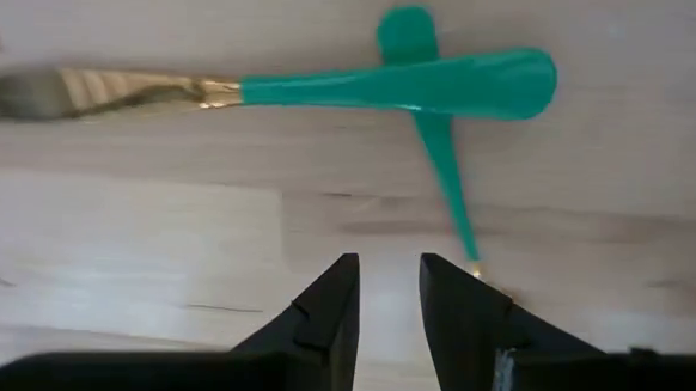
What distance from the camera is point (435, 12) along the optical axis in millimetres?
121

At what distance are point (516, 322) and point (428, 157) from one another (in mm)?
89

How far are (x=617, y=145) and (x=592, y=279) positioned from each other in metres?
0.061

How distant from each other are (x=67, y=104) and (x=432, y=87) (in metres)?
0.143

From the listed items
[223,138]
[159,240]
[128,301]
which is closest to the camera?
[223,138]

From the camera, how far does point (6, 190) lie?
0.187m

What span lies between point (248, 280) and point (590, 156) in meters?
0.156

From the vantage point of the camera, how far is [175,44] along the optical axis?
0.458 feet

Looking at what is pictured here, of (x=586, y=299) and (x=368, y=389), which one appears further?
(x=368, y=389)

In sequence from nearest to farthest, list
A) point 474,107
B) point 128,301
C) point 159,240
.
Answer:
point 474,107 → point 159,240 → point 128,301

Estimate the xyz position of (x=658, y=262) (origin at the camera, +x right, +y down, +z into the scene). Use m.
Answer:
(0.125, 0.027, 0.152)

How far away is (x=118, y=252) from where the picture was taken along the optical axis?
0.196 m

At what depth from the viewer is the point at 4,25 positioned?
14.6 cm

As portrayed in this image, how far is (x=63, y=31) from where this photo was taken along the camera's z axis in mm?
144

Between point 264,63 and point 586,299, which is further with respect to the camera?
point 586,299

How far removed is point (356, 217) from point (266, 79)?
6.4cm

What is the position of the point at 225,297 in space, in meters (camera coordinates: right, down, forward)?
(-0.063, 0.052, 0.200)

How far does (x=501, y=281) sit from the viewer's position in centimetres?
16.8

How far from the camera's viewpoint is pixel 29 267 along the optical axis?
0.694 feet

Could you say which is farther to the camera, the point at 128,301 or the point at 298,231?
the point at 128,301

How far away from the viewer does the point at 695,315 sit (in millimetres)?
161

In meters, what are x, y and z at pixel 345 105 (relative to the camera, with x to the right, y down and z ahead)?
(-0.001, -0.031, 0.135)

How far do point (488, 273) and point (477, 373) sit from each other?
0.338 ft
